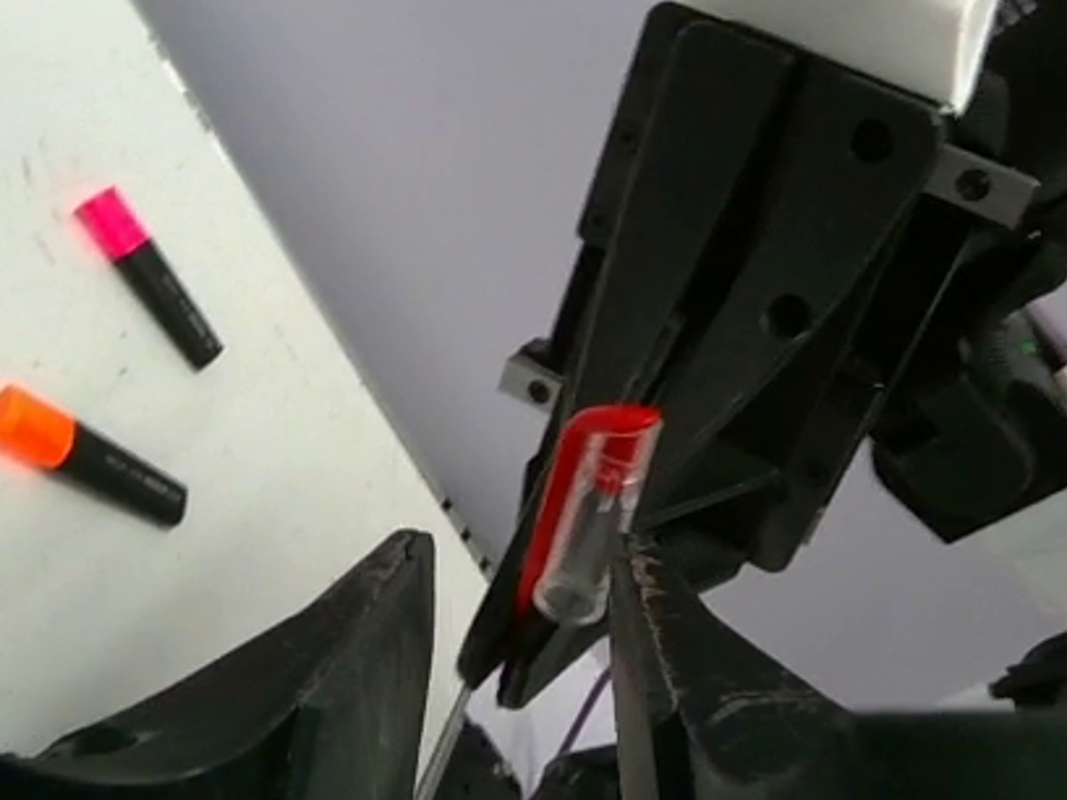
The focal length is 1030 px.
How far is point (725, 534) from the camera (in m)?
0.220
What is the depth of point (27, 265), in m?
0.494
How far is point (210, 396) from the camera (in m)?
0.581
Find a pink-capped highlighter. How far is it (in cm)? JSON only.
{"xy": [108, 218], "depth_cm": 53.6}
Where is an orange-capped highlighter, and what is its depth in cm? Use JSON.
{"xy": [27, 427], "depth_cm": 44.7}
